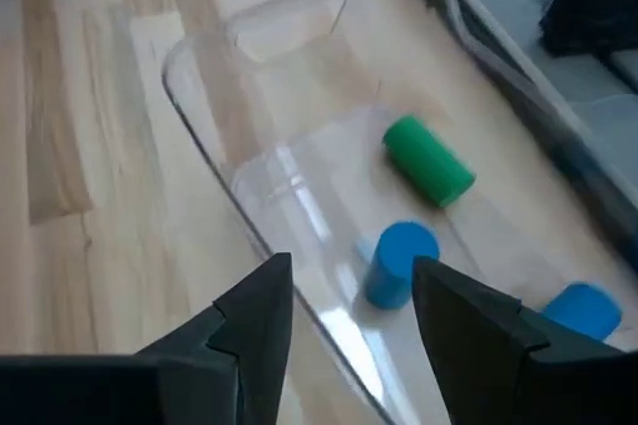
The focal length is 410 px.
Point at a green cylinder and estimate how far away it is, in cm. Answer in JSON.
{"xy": [440, 176], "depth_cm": 25.9}
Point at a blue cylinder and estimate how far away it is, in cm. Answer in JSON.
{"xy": [582, 310], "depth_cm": 21.6}
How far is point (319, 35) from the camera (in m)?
0.359
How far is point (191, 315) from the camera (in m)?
0.238
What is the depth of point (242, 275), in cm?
25.1
